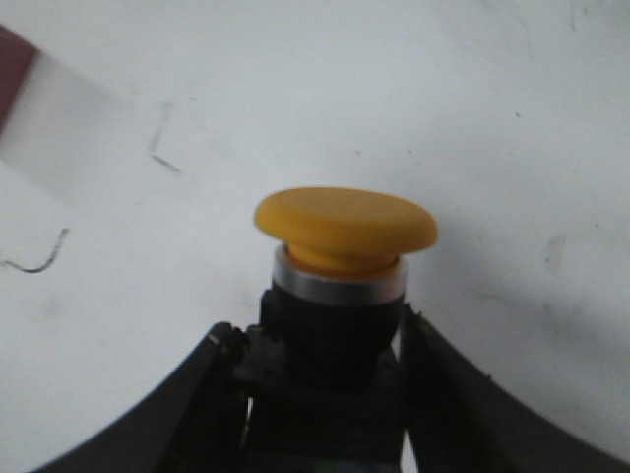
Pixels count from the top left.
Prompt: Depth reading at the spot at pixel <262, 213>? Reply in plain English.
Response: The camera is 10.8 centimetres from the spot at pixel <262, 213>.

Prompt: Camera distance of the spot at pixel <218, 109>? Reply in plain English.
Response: Somewhere near 23.0 centimetres.

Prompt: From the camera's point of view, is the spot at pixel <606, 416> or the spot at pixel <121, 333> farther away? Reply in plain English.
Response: The spot at pixel <121, 333> is further away.

